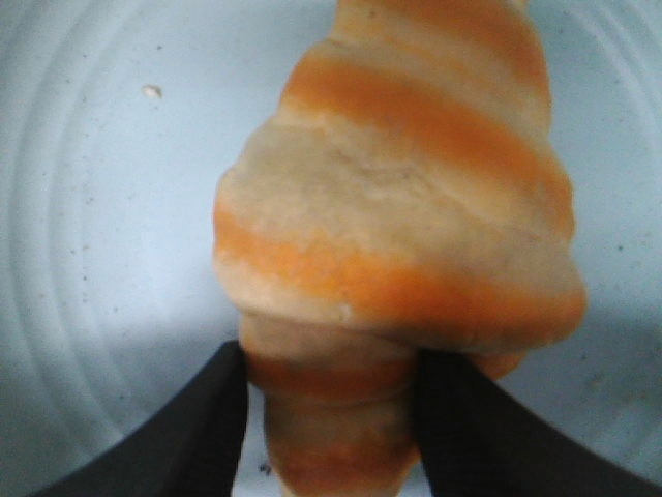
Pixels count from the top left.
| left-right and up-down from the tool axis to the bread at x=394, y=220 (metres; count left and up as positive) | [-0.010, 0.043] |
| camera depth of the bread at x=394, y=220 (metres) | 0.088 |
